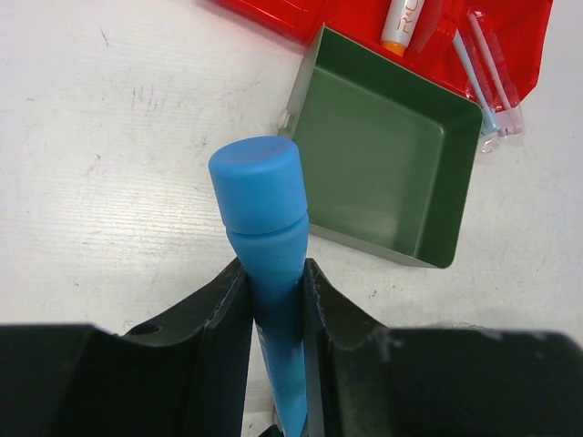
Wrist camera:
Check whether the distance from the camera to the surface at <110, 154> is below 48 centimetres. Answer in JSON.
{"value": true}

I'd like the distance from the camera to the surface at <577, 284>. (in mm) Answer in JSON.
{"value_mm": 471}

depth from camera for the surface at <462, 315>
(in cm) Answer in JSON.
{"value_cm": 41.6}

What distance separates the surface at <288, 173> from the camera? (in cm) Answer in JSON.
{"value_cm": 10.3}

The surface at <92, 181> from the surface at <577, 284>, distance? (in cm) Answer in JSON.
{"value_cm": 59.3}

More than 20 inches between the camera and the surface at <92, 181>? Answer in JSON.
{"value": false}

